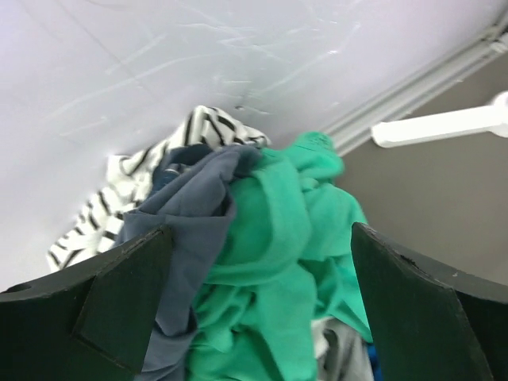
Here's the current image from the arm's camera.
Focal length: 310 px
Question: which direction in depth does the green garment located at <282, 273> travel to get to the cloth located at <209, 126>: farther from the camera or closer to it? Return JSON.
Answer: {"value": "farther"}

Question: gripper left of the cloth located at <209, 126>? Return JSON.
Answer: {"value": false}

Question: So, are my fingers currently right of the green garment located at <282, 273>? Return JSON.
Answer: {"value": false}

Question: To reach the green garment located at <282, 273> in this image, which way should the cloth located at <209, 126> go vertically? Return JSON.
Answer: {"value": "down"}

